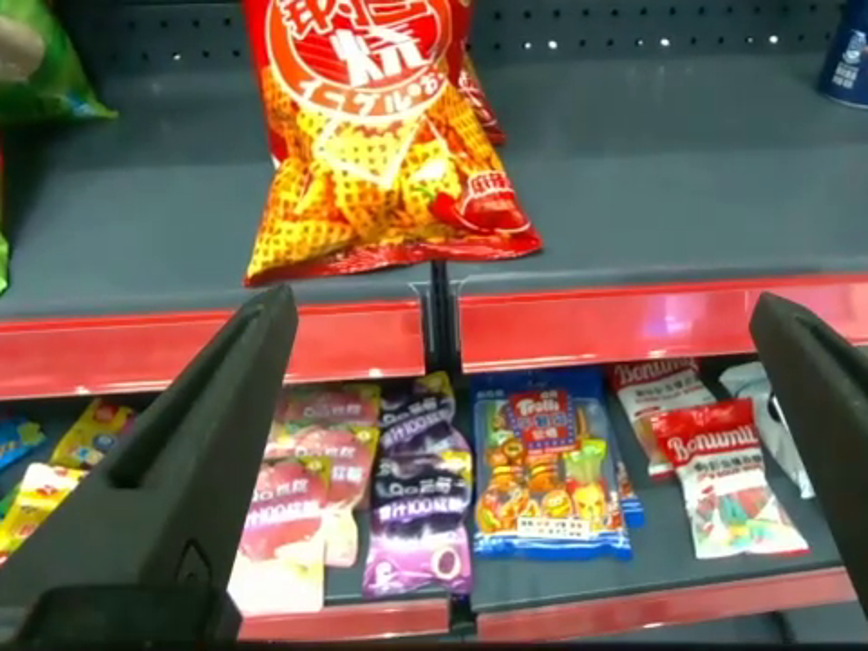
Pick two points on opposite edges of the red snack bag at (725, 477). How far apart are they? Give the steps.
True size ≈ 16.4 cm
Endpoints: (701, 407), (752, 552)
Apparent size = √((752 - 701)² + (552 - 407)²) = 154 px
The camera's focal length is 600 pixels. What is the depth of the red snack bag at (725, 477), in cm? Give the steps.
Depth = focal length × true size / apparent size = 600 × 16.4 / 154 = 63.9 cm
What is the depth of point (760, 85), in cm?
47.2
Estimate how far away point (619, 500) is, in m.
0.633
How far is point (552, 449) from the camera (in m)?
0.662
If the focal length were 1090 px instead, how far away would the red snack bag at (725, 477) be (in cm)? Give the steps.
Depth = focal length × true size / apparent size = 1090 × 16.4 / 154 = 116.1 cm
